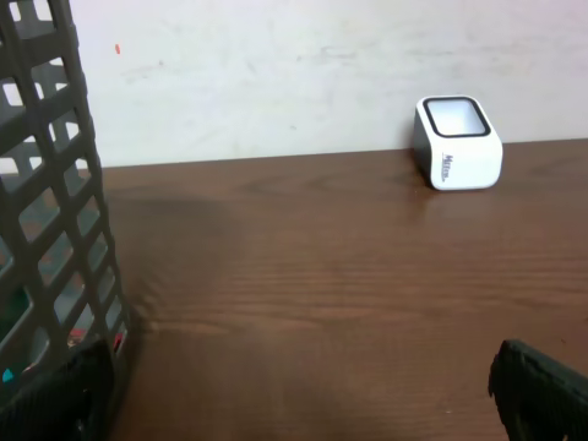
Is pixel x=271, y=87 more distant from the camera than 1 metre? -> no
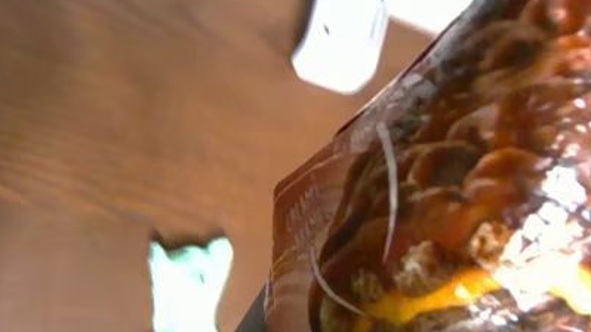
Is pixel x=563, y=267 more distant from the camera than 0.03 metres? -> yes
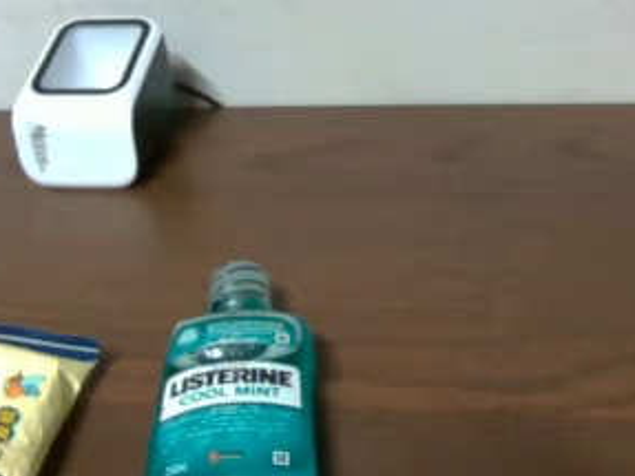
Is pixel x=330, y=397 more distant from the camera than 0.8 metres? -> no
